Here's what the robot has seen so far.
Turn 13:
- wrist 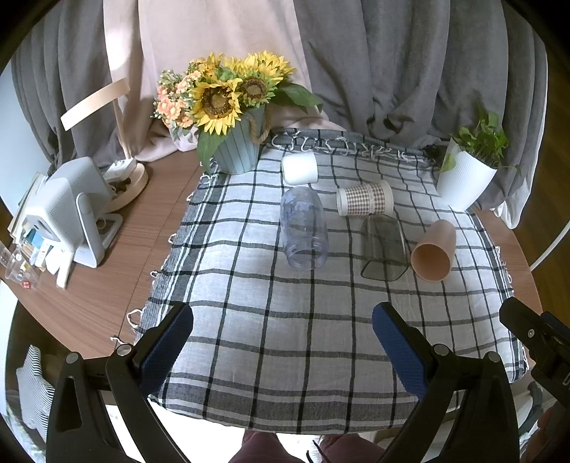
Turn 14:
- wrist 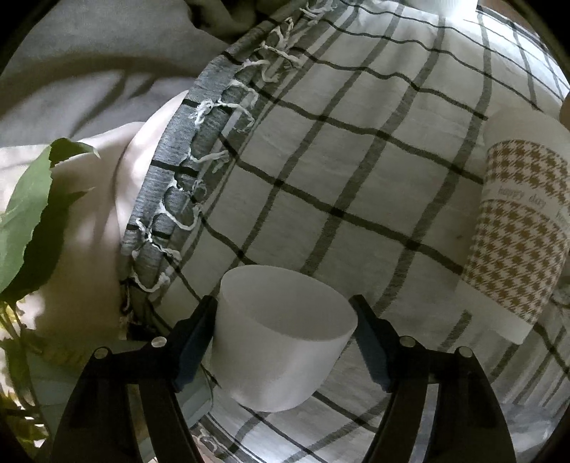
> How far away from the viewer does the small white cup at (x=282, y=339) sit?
About 7.0 cm
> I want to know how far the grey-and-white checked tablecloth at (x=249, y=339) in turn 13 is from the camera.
About 26.5 cm
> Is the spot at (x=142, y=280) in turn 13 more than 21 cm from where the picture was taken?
Yes
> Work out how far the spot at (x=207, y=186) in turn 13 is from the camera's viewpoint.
About 45.8 cm
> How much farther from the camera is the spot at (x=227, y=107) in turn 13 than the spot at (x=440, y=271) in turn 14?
18.5 cm
